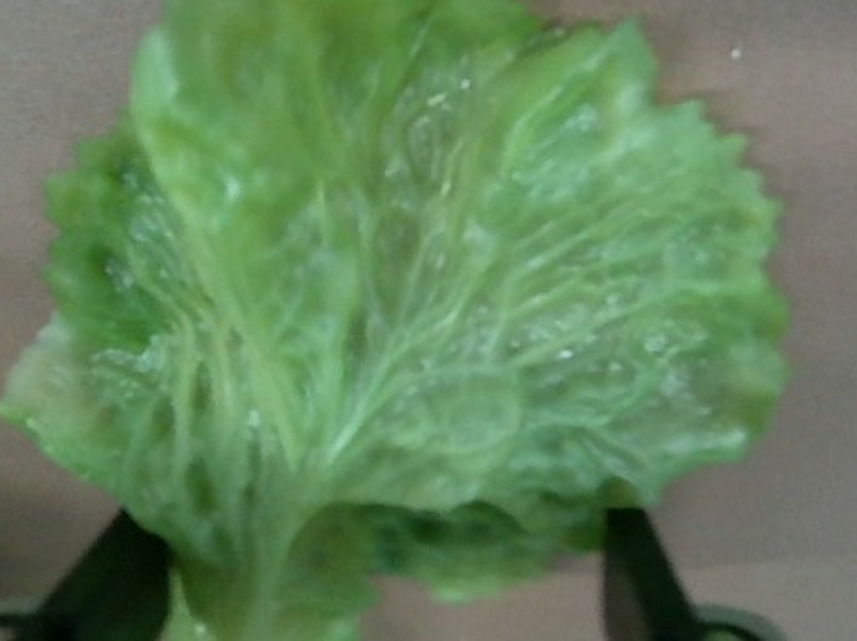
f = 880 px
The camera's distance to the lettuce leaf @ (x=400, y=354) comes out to 0.121m.
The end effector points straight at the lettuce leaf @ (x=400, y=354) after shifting 0.004m to the right and 0.046m up.
